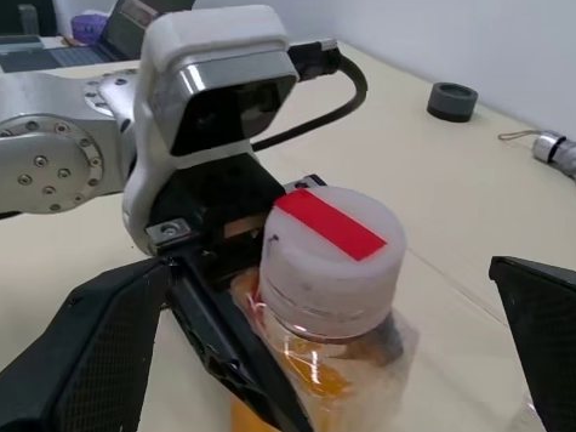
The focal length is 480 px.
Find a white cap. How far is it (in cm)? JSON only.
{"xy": [325, 294], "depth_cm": 12.6}
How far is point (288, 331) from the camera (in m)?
0.138
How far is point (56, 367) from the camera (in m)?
0.062
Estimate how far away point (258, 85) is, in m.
0.155
